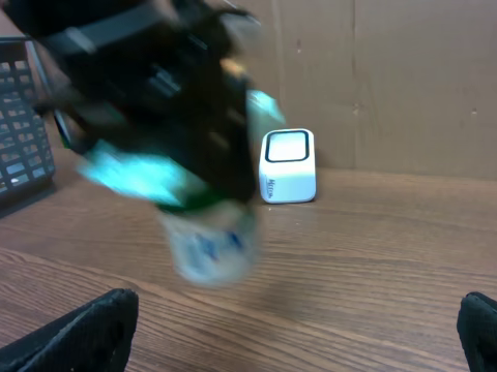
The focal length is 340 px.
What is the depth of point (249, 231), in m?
0.239
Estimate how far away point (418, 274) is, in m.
0.372
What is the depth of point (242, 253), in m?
0.237
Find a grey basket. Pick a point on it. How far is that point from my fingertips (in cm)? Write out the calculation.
Where the fingertips would meet: at (298, 307), depth ≈ 9.5 cm
Grey basket: at (10, 153), depth ≈ 56.1 cm
Forward = object depth − fingertip depth = 56.1 − 9.5 = 46.6 cm
Right of the fingertips ≈ -48.7 cm
Down from the fingertips ≈ -8.8 cm
Distance = √(forward² + right² + down²) = √(46.6² + (-48.7)² + (-8.8)²) = 68.0 cm
